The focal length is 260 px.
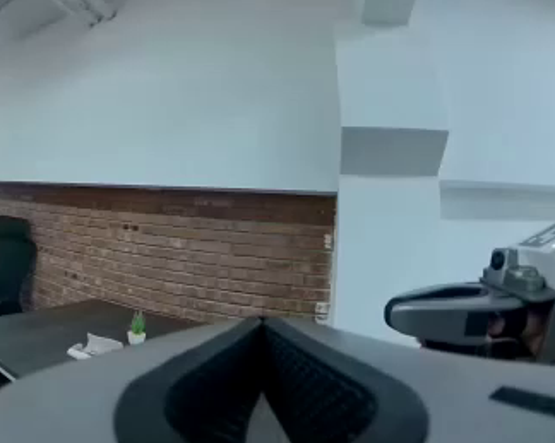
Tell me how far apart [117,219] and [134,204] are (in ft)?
0.51

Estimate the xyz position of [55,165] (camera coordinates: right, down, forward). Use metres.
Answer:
(-1.478, -0.344, 1.344)

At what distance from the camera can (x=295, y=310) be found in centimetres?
121.1

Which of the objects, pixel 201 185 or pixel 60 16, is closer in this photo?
pixel 201 185

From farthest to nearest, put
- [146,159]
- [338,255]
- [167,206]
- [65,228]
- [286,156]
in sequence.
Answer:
[65,228], [167,206], [146,159], [286,156], [338,255]

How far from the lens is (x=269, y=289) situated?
1235mm

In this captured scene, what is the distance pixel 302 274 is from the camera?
122.2 cm

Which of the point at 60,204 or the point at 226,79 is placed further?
the point at 60,204

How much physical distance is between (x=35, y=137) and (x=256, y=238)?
6.138ft

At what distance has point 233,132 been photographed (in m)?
1.18

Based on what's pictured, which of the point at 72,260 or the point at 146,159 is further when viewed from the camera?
the point at 72,260

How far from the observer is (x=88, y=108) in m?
1.35

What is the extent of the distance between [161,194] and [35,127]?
134.9 centimetres

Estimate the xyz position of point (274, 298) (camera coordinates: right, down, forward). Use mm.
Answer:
(-10, 370, 1228)

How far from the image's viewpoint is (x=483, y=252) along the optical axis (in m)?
0.99

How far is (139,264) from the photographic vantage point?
1340mm

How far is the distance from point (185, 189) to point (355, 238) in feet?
2.73

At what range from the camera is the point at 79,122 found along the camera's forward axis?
4.412ft

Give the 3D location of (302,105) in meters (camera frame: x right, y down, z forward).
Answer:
(0.125, -0.552, 1.149)

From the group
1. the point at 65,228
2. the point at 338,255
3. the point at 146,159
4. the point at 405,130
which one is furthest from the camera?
the point at 65,228

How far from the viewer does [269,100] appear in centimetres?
117.2

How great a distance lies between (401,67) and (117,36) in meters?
1.90

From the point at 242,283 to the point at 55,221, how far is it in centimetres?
144.2
